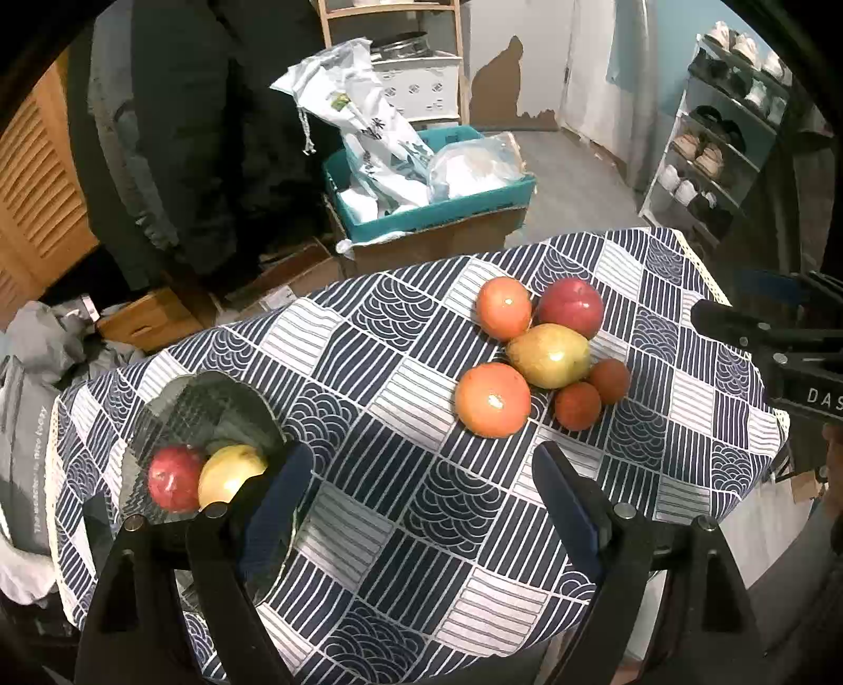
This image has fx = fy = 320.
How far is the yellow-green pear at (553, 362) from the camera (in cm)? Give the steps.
Real span ≈ 6.0 cm
Endpoints: (537, 325), (565, 387)
Apparent span = sqrt((565 - 537)^2 + (387 - 325)^2) = 68 px
Distance = focal length * real span / apparent span = 320 * 6.0 / 68 = 28.2 cm
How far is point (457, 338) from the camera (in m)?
0.333
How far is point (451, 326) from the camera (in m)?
0.338
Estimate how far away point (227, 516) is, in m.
0.066
